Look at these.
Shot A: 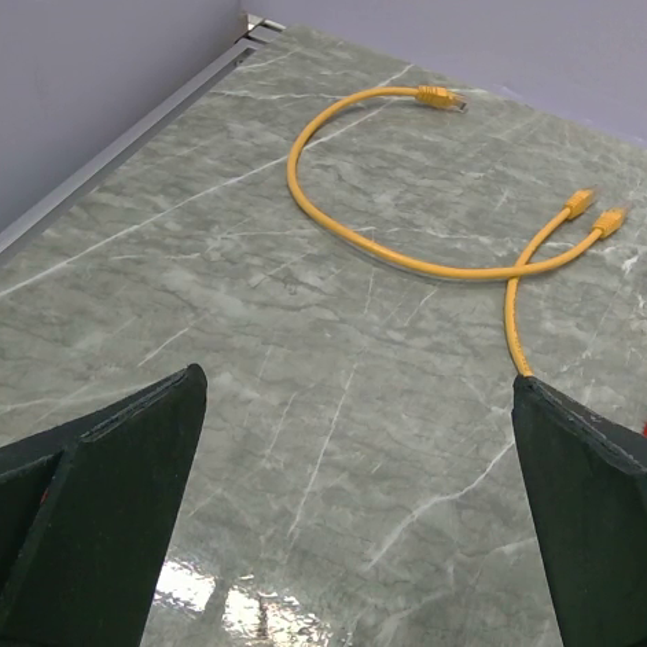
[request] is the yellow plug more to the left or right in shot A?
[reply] right
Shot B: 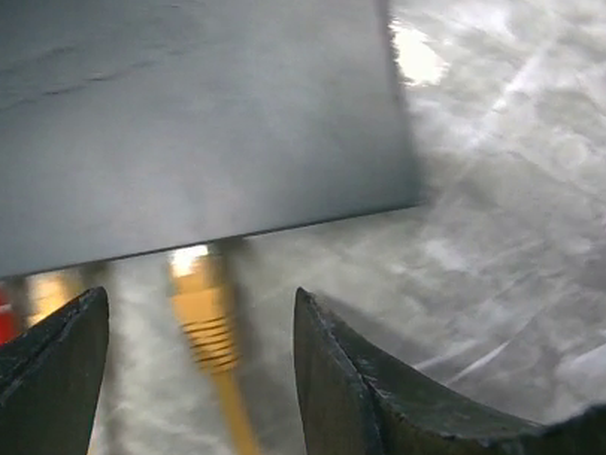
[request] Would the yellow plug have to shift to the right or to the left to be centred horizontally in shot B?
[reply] right
